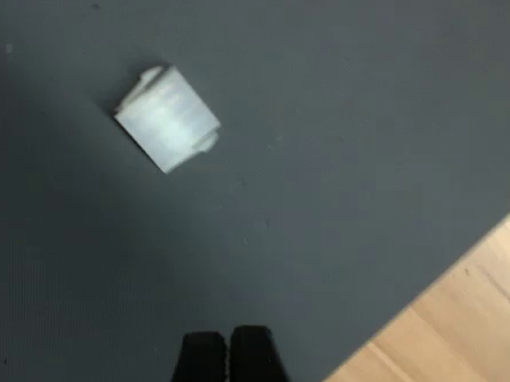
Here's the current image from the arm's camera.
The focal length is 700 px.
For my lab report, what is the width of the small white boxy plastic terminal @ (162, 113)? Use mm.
around 30 mm

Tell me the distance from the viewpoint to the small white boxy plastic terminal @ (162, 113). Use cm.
around 22.8 cm

